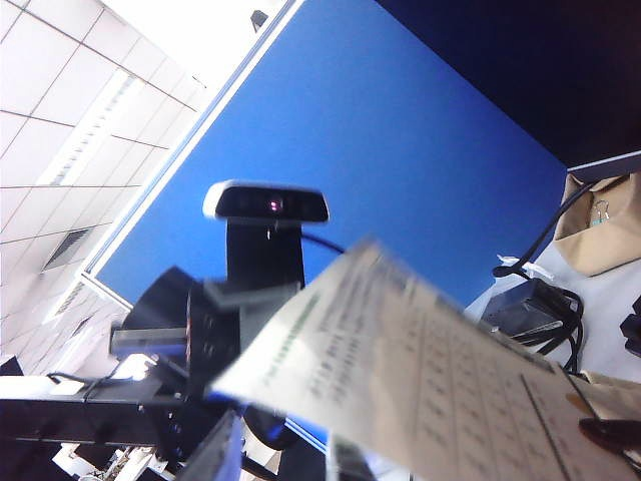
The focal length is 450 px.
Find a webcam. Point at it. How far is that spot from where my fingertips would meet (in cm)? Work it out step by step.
Where the fingertips would meet: pixel (283, 416), depth ≈ 9.6 cm
Webcam: pixel (241, 202), depth ≈ 27.2 cm
Ahead = object depth − fingertip depth = 27.2 − 9.6 = 17.6 cm
Right of the fingertips ≈ -4.1 cm
Down from the fingertips ≈ -5.9 cm
Straight-line distance = √(ahead² + right² + down²) = √(17.6² + (-4.1)² + (-5.9)²) = 19.0 cm
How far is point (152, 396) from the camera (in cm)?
36.0
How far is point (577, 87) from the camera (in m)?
0.27
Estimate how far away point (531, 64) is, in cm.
27.6
